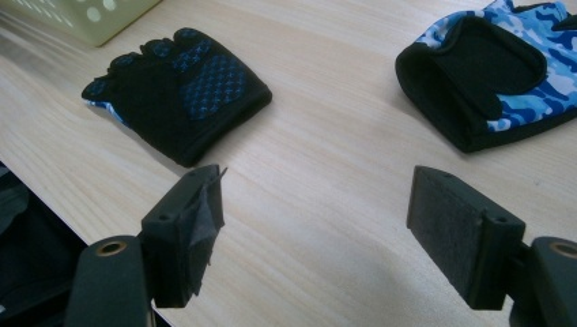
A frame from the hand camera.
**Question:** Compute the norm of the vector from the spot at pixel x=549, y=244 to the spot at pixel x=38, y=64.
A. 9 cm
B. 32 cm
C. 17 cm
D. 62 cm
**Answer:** B

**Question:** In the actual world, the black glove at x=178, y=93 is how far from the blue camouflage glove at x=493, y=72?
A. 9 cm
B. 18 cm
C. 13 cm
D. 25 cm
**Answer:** B

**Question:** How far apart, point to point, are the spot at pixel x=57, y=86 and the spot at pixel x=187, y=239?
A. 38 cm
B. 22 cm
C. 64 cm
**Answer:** B

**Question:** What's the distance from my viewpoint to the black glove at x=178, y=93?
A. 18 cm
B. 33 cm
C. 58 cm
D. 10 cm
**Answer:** A

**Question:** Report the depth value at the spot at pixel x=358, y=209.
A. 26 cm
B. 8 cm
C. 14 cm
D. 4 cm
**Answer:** C

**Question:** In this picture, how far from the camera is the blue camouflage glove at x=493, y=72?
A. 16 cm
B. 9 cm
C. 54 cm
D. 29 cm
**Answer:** A

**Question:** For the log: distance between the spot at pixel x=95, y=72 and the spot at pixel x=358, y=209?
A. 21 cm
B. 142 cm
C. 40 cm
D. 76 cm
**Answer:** A

